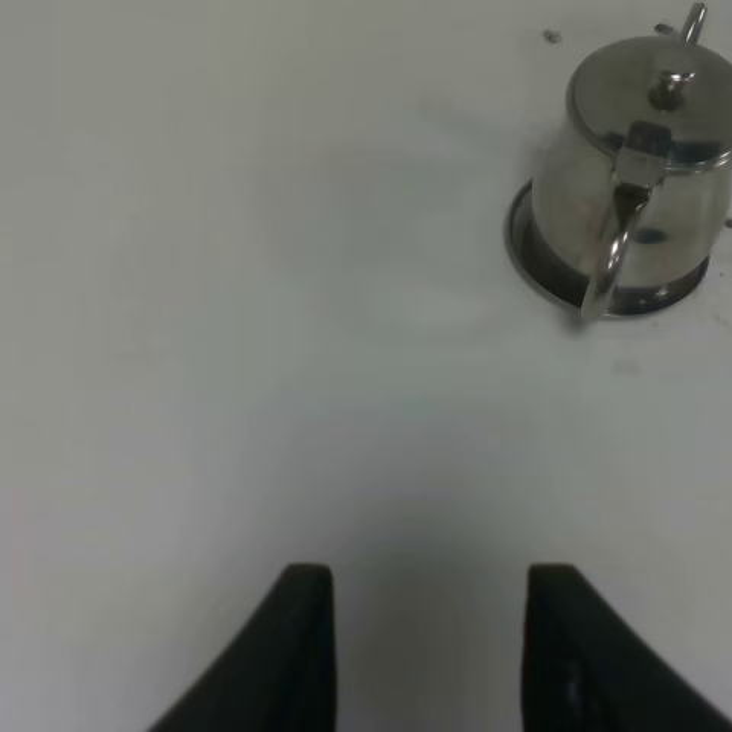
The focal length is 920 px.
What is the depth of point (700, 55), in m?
0.366
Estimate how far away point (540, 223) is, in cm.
41.1
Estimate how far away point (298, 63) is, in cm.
48.8
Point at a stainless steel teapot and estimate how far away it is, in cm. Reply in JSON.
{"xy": [618, 221], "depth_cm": 35.9}
